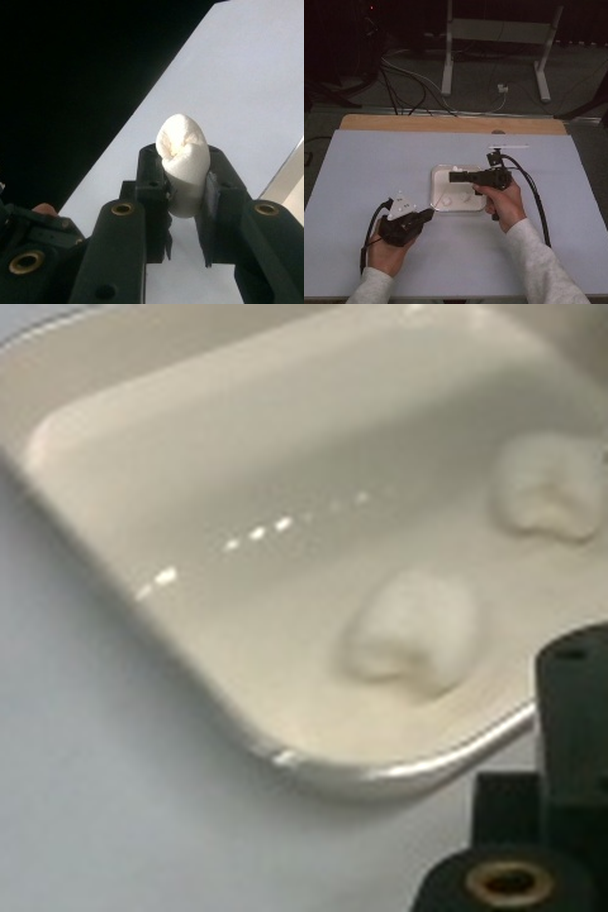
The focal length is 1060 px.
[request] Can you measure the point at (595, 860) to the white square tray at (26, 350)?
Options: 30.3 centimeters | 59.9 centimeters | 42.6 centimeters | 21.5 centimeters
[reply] 21.5 centimeters
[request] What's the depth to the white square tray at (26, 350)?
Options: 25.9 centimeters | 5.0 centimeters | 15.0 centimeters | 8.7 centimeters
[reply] 25.9 centimeters
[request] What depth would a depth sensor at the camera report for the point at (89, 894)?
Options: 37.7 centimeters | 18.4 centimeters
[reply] 18.4 centimeters
